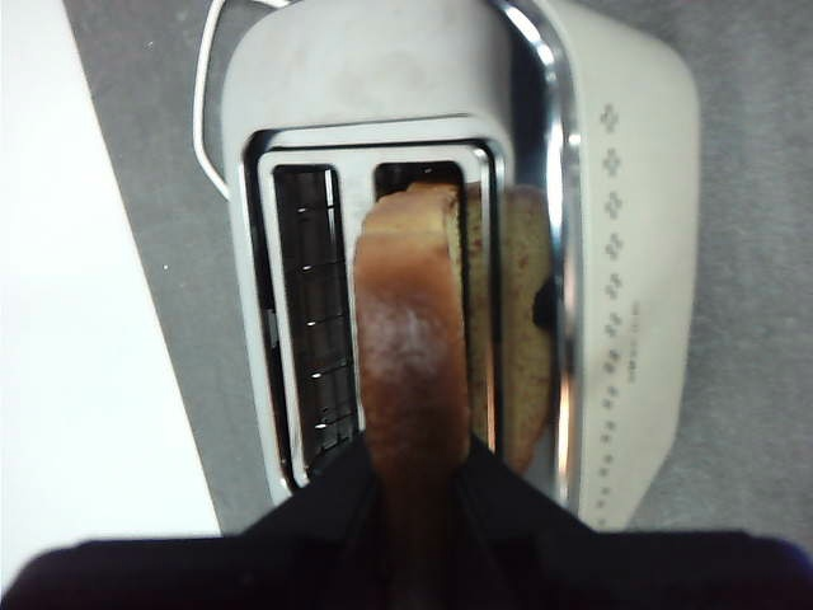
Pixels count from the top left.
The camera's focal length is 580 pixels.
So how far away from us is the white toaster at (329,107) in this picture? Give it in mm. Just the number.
197
